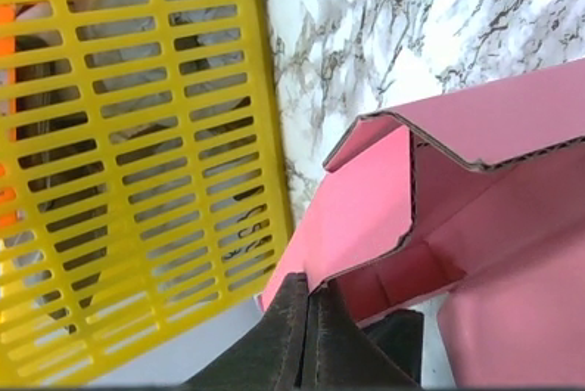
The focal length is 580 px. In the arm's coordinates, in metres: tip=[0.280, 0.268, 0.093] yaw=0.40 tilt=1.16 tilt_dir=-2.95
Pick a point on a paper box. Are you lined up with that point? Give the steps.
Paper box: pixel (506, 195)
Where the gripper would land if lowered straight down: (547, 211)
Error right in the image ≈ -0.016 m
Error up in the image ≈ -0.005 m, after correcting for the viewing angle (in raw pixels, the point is above the landing spot)
Image right, in the arm's axes = (cos(yaw), sin(yaw)) = (cos(0.40), sin(0.40)) = (0.921, 0.389)
Image up, in the arm's axes = (-sin(yaw), cos(yaw)) = (-0.389, 0.921)
Move = error right × image right + error up × image up = -0.016 × (0.921, 0.389) + (-0.005) × (-0.389, 0.921) = (-0.013, -0.011) m
Target = tip + move = (0.280, 0.268) + (-0.013, -0.011) = (0.267, 0.257) m
Distance to move = √((-0.013)² + (-0.011)²) = 0.017 m
Lined up (within 0.02 m)? 0.017 < 0.02, so yes
